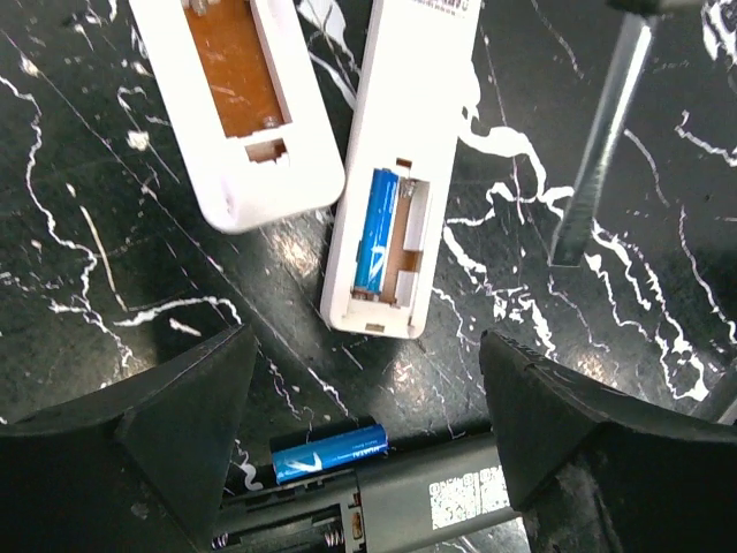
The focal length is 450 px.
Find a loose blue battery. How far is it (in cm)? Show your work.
Position in the image: (329, 454)
Endpoints: (274, 469), (385, 438)
Size in pixels = sqrt((385 - 274)^2 + (469 - 438)^2) = 115 px
True size: about 4.2 cm
Depth = focal length * true size / size in pixels = 450 * 4.2 / 115 = 16.4 cm
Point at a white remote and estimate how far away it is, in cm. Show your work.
Position in the image: (403, 138)
Endpoints: (347, 154), (451, 172)
Size in pixels = sqrt((451 - 347)^2 + (172 - 154)^2) = 106 px
True size: about 3.8 cm
Depth = focal length * true size / size in pixels = 450 * 3.8 / 106 = 16.1 cm
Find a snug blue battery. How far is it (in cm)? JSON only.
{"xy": [374, 229], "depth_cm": 16.1}
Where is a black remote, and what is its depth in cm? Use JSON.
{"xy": [419, 501], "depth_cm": 16.9}
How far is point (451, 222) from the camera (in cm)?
18.3
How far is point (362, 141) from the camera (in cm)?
15.2
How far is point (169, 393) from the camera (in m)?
0.088
